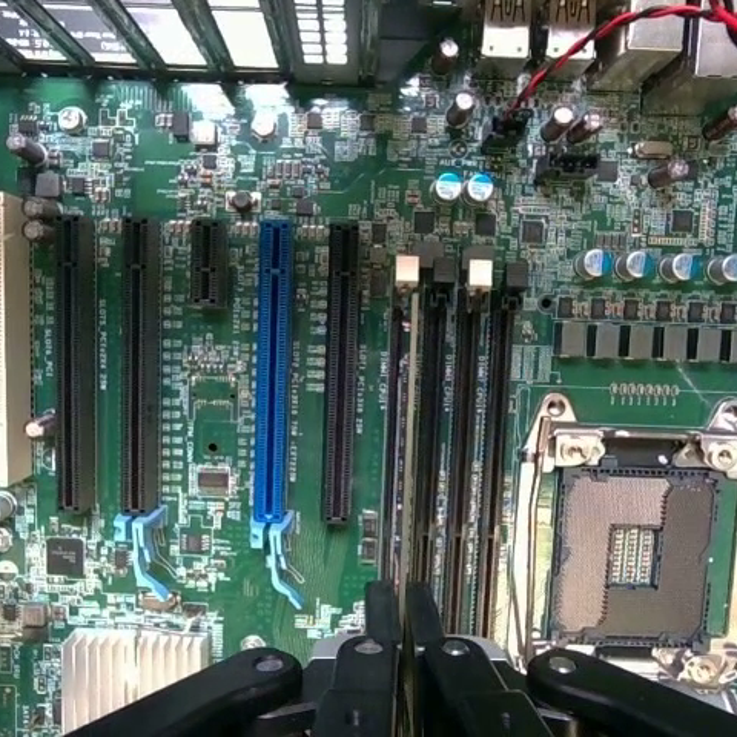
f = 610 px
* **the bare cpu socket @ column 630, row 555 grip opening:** 4.9 cm
